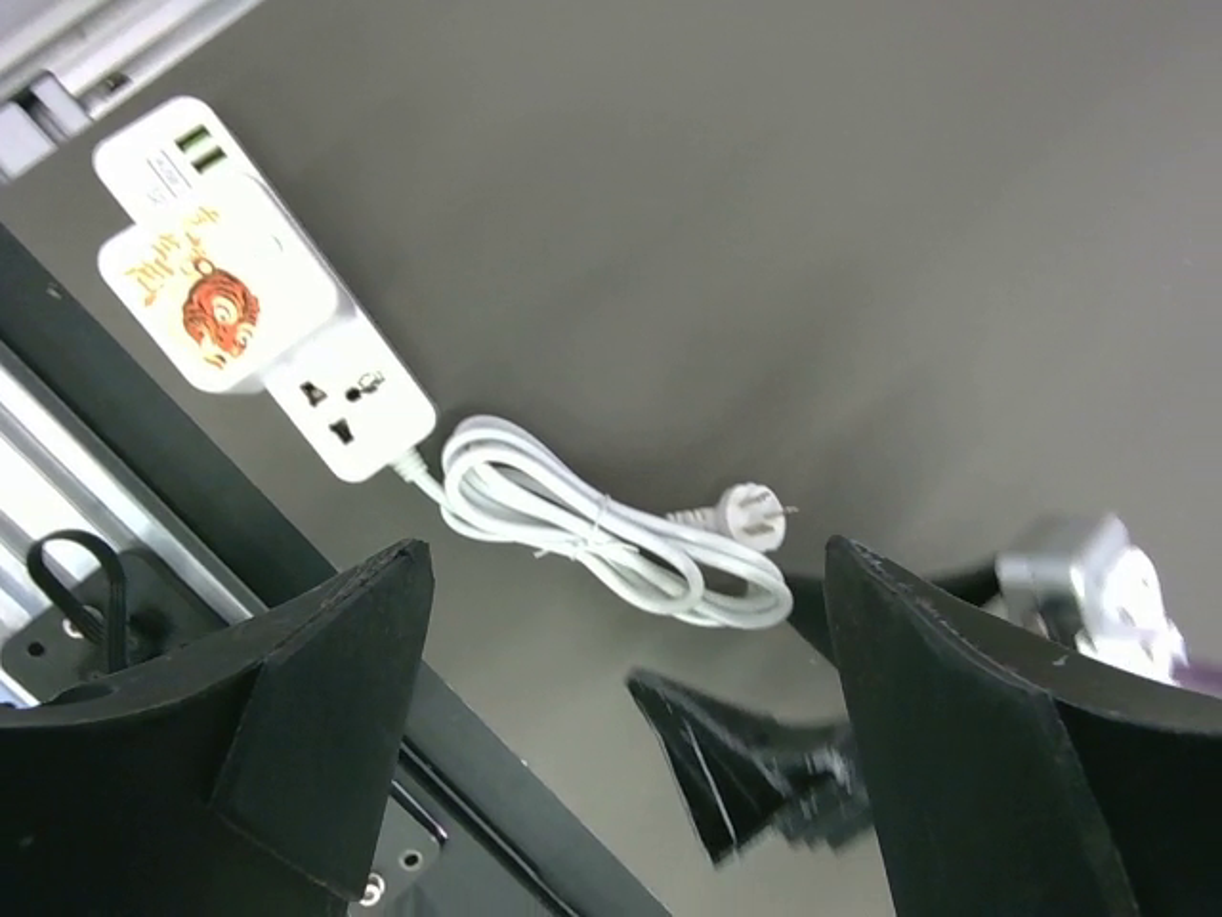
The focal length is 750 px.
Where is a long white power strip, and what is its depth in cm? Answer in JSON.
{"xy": [214, 266], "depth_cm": 23.9}
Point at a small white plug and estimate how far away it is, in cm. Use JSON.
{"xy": [749, 514], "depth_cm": 35.5}
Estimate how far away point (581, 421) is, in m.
0.358
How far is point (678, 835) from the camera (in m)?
0.388
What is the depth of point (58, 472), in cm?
31.2
